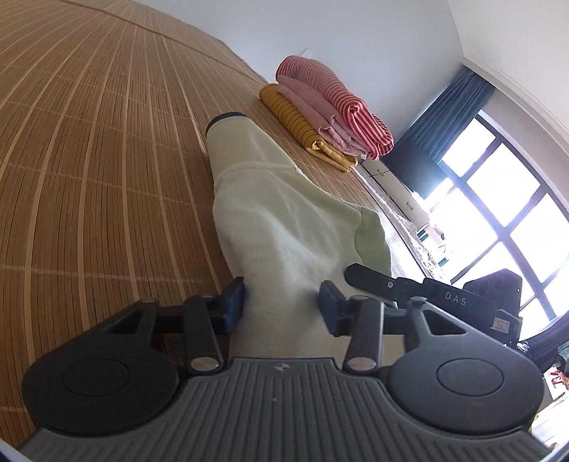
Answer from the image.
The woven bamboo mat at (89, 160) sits thirteen centimetres from the camera.
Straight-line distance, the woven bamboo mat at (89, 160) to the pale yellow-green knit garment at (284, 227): fourteen centimetres.
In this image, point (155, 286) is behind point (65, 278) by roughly three centimetres.
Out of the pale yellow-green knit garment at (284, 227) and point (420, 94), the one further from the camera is point (420, 94).
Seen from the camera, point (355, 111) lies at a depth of forty-two centimetres.
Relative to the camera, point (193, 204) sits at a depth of eighteen centimetres.
